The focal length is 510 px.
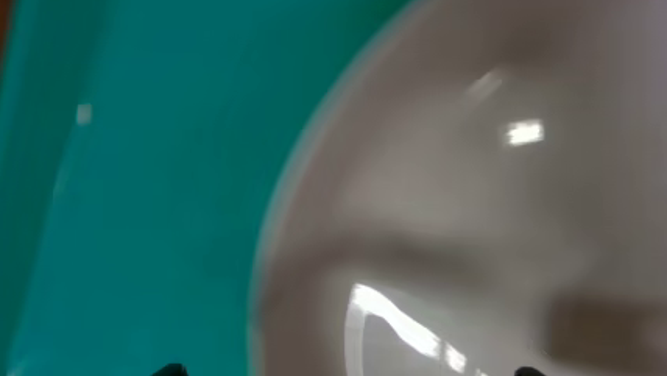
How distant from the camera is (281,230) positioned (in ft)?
0.430

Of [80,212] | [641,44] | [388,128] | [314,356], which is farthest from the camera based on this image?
[80,212]

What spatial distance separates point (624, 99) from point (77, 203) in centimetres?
15.3

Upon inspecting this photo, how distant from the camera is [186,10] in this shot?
0.130 metres

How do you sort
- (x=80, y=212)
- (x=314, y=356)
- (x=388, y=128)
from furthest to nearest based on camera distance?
(x=80, y=212), (x=314, y=356), (x=388, y=128)

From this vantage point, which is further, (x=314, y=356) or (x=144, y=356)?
(x=144, y=356)

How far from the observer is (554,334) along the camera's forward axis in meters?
0.108

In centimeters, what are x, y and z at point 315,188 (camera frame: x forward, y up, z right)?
(12.4, 0.0, -0.4)

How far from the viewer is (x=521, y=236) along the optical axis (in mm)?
107

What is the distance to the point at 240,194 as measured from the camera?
0.442 feet

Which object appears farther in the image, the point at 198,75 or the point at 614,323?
the point at 198,75

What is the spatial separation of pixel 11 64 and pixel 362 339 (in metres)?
0.119

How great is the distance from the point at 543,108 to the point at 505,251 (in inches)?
1.23

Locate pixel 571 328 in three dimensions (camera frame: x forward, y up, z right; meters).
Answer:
(0.106, -0.030, 0.051)

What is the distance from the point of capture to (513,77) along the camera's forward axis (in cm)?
10.0

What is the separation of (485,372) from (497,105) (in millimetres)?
61

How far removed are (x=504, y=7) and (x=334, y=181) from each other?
52 mm

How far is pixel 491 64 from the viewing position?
101 mm

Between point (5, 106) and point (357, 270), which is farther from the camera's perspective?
point (5, 106)

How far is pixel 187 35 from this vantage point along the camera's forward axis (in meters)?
0.131

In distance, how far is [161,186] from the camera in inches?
5.71

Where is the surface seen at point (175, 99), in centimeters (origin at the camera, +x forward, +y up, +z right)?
(13.7, 2.4, -4.2)

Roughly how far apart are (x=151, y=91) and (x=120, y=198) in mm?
35
